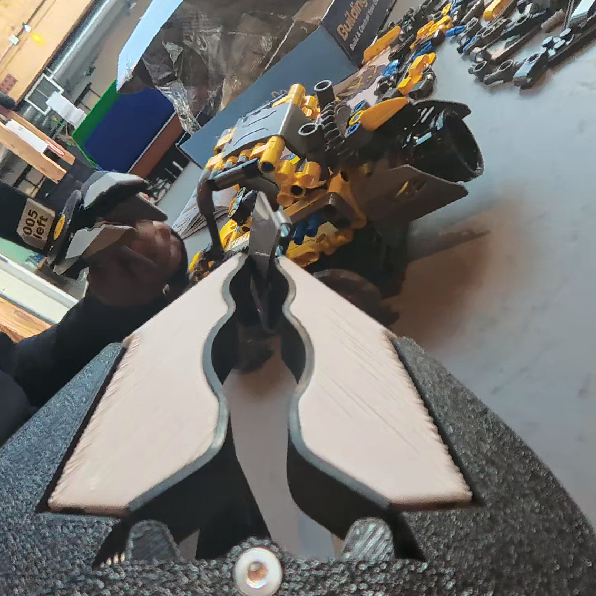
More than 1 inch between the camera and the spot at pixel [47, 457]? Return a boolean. true
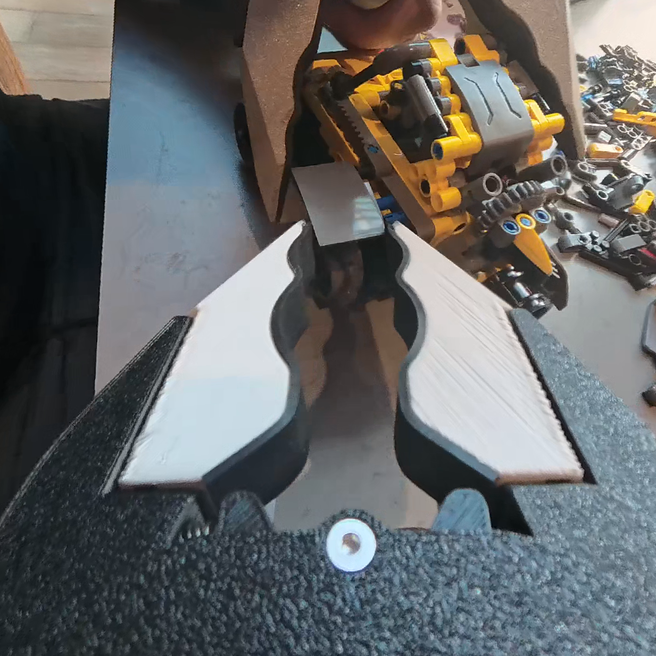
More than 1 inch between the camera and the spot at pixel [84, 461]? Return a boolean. true
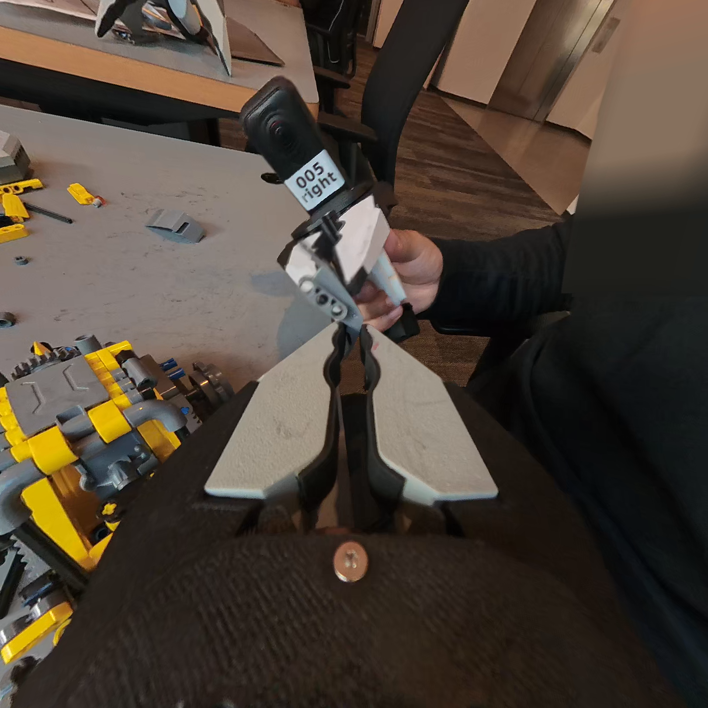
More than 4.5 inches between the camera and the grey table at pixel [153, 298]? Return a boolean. true
